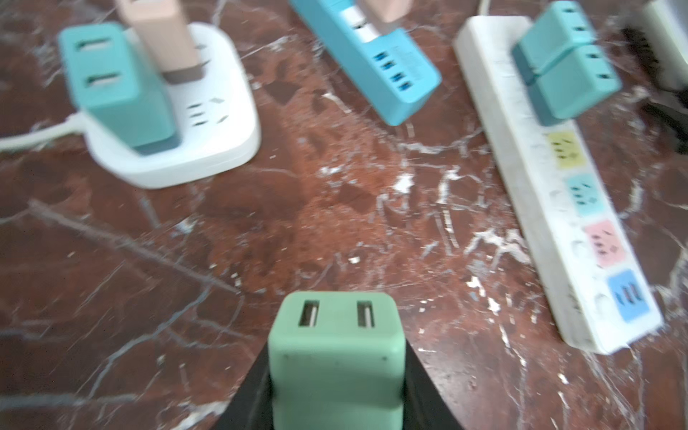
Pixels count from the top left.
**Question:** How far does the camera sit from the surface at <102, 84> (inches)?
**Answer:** About 4.2 in.

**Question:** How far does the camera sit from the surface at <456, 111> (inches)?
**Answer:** About 9.7 in.

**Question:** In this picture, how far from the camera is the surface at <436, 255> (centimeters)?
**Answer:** About 20.7 cm.

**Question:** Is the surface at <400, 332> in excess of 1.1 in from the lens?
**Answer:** Yes.

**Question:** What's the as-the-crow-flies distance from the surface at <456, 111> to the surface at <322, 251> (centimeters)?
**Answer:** About 19.1 cm.

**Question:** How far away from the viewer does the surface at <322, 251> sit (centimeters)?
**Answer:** About 18.7 cm.

